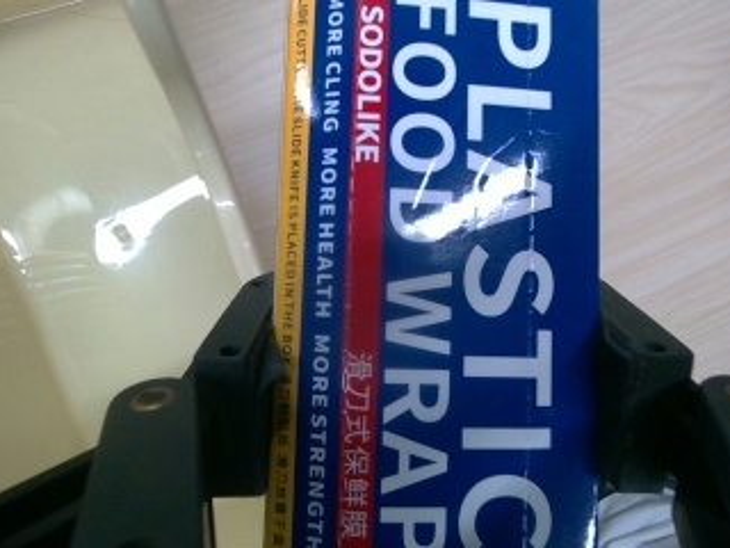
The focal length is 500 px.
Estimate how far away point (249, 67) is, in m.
0.318
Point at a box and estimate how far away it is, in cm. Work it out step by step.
Position in the image: (448, 263)
Edge pixels: (304, 273), (598, 273)
Size in the image = 598 - 304 = 294 px
Physical size ≈ 5.0 cm
Distance from the camera = focal length · physical size / size in the image = 500 · 5.0 / 294 = 8.5 cm
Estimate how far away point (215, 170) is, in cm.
18.8
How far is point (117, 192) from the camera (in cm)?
30.8
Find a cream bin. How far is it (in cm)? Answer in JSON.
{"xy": [60, 250], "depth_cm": 30.4}
